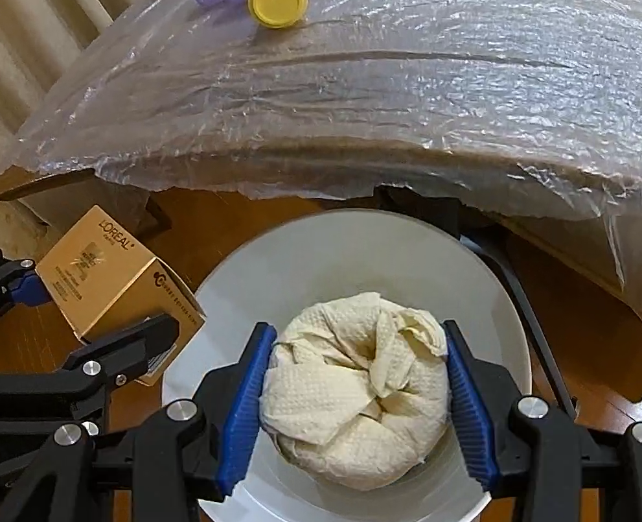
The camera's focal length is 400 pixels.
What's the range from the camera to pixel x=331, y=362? That's 10.4 centimetres.
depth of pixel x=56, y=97 Roughly 31.3 centimetres.
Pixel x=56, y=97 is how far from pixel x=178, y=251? I'd say 112.5 centimetres.
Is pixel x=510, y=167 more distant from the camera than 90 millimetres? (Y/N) Y.
